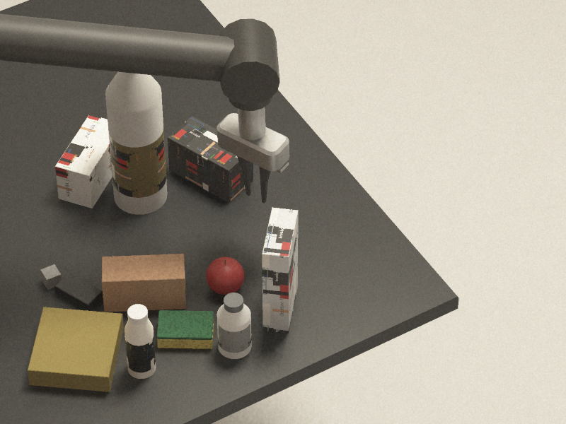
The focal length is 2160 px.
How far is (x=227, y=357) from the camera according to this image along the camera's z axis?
3.32 metres

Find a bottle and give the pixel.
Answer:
(139,343)

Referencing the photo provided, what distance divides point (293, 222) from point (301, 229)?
0.24 m

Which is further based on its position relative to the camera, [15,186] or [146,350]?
[15,186]

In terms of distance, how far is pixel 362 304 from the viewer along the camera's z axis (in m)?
3.40

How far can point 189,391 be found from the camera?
3.28 m

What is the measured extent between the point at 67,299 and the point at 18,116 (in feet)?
1.42

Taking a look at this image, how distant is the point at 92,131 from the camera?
3.56 m

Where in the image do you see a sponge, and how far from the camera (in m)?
(185, 329), 3.326 m

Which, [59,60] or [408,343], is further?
[408,343]

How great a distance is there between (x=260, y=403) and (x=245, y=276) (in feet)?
2.62

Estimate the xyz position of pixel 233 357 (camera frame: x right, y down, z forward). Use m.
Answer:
(-0.076, 0.223, 3.318)

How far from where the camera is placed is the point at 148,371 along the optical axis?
3288 mm

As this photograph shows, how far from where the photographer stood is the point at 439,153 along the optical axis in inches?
183.64

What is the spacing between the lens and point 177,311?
3350mm

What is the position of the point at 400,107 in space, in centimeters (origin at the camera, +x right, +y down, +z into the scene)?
(26.0, -23.0, 476.3)

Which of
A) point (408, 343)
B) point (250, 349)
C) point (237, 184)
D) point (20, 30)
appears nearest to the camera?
point (20, 30)

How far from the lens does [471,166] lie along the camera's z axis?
4638 mm

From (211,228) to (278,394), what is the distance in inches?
30.59
